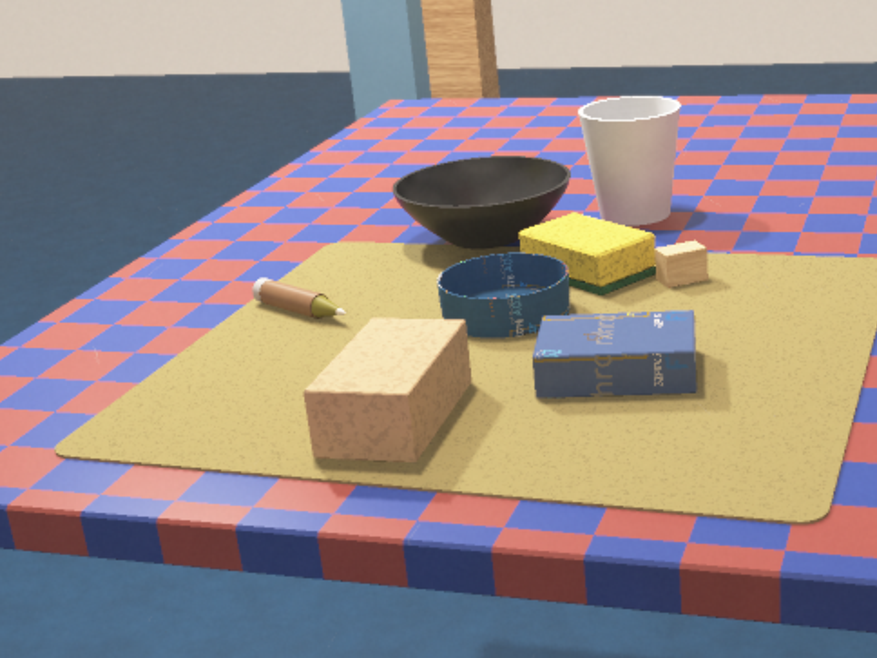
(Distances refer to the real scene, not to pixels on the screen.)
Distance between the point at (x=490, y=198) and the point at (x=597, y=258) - 213 mm
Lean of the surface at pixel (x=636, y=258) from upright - 0 degrees
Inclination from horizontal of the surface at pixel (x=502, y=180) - 52 degrees
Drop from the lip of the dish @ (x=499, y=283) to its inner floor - 25 mm
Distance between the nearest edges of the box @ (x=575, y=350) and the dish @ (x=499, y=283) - 38 mm
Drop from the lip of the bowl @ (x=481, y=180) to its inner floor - 43 mm
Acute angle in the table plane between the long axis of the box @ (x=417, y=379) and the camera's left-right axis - 72 degrees
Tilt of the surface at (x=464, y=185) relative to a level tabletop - 50 degrees
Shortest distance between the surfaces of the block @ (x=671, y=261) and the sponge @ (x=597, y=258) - 8 mm
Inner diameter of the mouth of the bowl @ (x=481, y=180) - 134 mm
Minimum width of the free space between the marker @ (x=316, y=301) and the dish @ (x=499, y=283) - 65 mm
